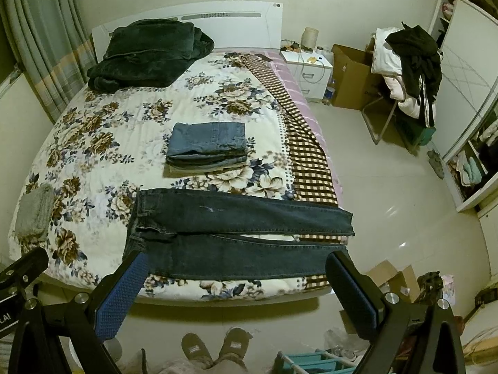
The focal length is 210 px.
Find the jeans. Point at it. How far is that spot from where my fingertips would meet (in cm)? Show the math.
Where the fingertips would meet: at (238, 248), depth ≈ 12.9 cm
Jeans: at (187, 233), depth ≈ 72.1 cm
Forward = object depth - fingertip depth = 72.1 - 12.9 = 59.2 cm
Right of the fingertips ≈ -17.4 cm
Down from the fingertips ≈ 11.4 cm
Total distance = √(forward² + right² + down²) = √(59.2² + (-17.4)² + 11.4²) = 62.7 cm
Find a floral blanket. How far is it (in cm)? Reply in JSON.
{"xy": [104, 150], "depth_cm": 91.8}
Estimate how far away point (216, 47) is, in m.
1.554
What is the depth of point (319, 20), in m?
1.388
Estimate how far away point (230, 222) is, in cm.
73.2
